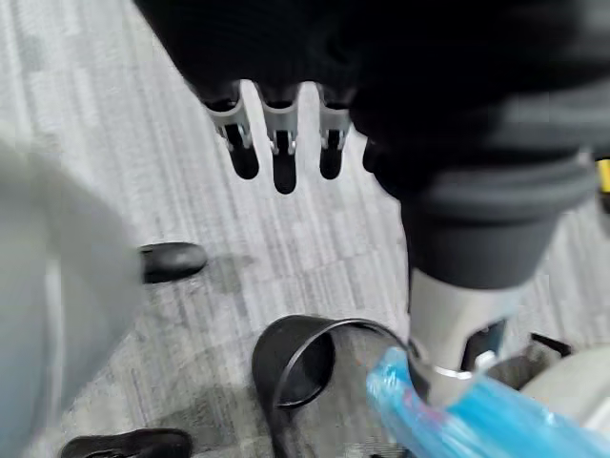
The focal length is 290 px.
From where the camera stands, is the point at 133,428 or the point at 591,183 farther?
the point at 133,428

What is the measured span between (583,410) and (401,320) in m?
0.337

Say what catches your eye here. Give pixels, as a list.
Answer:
- bag (477, 420)
- bin (296, 362)

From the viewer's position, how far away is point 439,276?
0.217 feet

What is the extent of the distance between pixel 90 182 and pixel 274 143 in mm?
487

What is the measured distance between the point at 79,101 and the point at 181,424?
57.8cm

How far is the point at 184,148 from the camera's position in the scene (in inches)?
21.69

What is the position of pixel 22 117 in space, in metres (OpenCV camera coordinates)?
(-0.471, -0.190, 0.461)

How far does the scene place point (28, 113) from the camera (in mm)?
465

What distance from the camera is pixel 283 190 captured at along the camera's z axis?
186mm

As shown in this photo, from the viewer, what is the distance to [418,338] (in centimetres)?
8.5

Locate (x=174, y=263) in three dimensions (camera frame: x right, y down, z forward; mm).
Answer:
(-237, 48, 493)

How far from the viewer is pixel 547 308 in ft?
2.925

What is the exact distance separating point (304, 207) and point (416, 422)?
0.464 metres

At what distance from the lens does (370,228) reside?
2.262 feet

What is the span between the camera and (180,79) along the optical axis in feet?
1.850

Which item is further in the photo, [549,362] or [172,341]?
[549,362]

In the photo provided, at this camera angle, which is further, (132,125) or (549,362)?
(549,362)
